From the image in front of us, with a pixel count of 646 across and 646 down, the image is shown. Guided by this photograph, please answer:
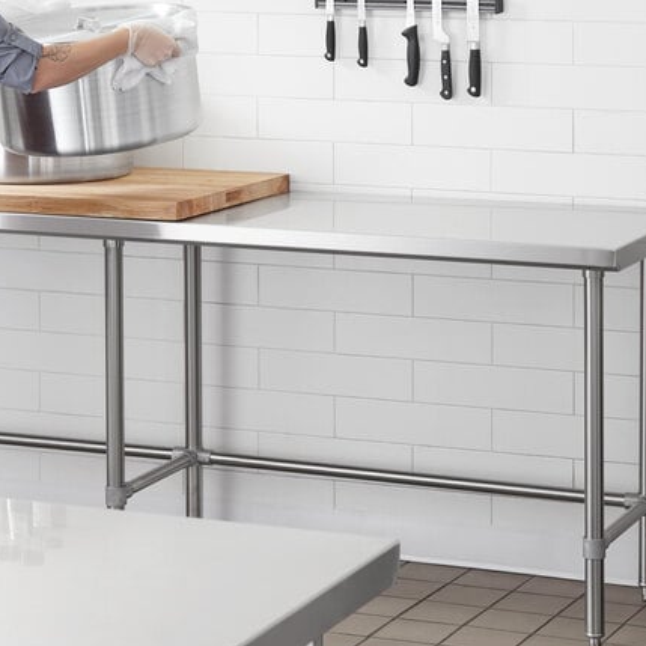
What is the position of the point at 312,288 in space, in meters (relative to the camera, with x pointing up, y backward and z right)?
(0.09, -7.51, -0.03)

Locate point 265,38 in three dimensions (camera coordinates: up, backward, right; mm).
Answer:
(722, -7407, -145)

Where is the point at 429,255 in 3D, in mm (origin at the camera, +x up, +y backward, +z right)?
(146, -6277, 230)

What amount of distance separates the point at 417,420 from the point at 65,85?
1678 mm

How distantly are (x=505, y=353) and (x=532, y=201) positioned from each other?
0.40 m

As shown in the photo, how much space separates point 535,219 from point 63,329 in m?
1.72

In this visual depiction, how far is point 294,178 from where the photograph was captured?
24.5ft

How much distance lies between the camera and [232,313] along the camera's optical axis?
7.67 metres

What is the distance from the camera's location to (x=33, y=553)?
328 centimetres

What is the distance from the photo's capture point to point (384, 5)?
7.16 metres

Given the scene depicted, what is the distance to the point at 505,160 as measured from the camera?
712 centimetres

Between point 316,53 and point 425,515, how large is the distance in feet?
3.97

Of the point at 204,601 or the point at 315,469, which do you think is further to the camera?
the point at 315,469

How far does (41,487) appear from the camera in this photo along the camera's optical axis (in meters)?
8.12

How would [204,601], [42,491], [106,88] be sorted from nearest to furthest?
[204,601] < [106,88] < [42,491]

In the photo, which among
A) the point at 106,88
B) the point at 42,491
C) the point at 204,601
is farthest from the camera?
the point at 42,491

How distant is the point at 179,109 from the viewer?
22.5 feet

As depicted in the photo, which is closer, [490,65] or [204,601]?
[204,601]

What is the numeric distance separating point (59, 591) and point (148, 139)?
3782 millimetres

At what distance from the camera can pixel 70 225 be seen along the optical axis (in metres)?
6.70

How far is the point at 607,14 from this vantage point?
687cm

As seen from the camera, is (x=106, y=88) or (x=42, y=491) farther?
(x=42, y=491)

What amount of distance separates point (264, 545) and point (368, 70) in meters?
4.01
